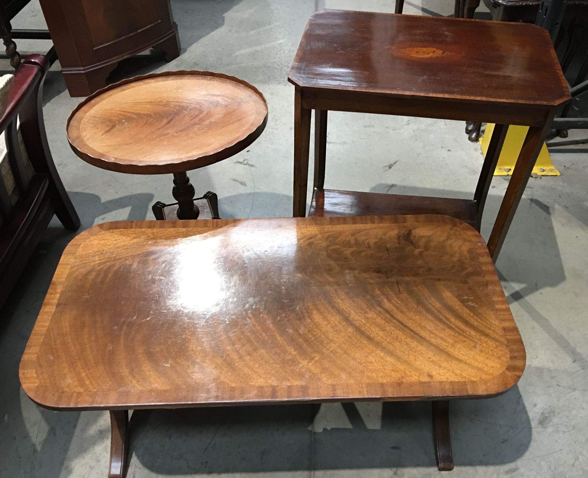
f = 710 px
Operator: Could you tell me how far apart the yellow metal floor stand seen at (514, 151) and the lower shelf of side table seen at (388, 205) really are? Answer in a sentence.
Robot: In the real scene, the yellow metal floor stand seen at (514, 151) and the lower shelf of side table seen at (388, 205) are separated by 2.1 feet, point to point.
Operator: Could you tell me how far apart the banded edge coffee table top seen at (273, 314) and the table apron seen at (425, 107) really are? Answer in a sentence.
Robot: In the real scene, the banded edge coffee table top seen at (273, 314) and the table apron seen at (425, 107) are separated by 1.9 feet, point to point.
Operator: Could you tell me how far apart point (205, 257) and point (534, 122) really are? Answer in a sentence.
Robot: In the real scene, point (205, 257) and point (534, 122) are separated by 2.5 feet, point to point.
